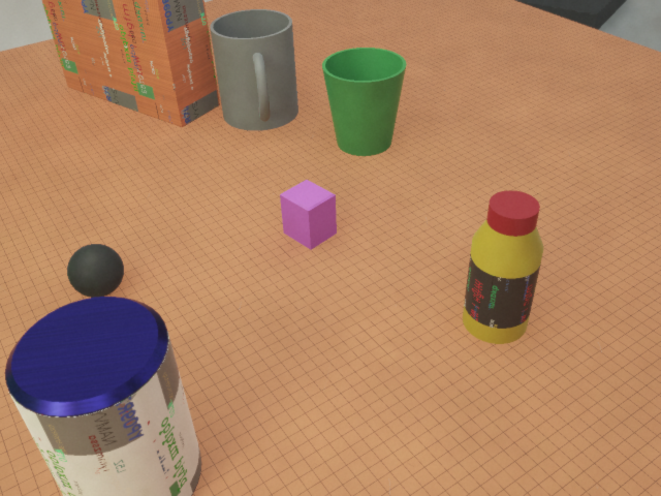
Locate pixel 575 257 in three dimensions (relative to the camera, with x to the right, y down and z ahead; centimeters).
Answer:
(19.0, 0.8, 51.4)

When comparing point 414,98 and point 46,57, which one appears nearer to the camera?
point 414,98

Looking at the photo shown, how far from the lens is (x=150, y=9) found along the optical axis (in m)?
0.627

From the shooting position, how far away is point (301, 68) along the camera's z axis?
80.4 centimetres

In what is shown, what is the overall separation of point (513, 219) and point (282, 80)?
1.149 ft

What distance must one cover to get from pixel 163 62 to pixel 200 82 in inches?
1.98

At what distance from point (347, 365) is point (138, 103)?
0.427 meters

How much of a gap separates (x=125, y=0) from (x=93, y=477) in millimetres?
486

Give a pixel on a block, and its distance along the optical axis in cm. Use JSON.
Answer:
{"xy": [309, 214], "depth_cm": 50.9}

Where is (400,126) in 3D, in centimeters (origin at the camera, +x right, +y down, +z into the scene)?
(7.2, -12.5, 68.5)

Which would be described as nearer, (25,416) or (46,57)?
(25,416)

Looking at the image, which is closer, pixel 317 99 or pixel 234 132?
pixel 234 132

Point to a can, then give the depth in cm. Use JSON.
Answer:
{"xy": [105, 400], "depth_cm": 28.5}

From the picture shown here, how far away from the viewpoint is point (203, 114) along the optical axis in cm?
71.8

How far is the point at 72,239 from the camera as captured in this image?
0.554 m

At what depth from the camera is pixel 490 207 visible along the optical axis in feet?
1.317

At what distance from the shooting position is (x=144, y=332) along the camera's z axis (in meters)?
0.314

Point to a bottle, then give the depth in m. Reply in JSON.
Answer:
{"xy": [503, 269], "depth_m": 0.407}

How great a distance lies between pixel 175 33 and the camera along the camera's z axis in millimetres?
646

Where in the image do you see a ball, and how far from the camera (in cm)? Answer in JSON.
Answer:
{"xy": [95, 270], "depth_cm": 47.1}

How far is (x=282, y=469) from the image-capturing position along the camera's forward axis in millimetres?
378
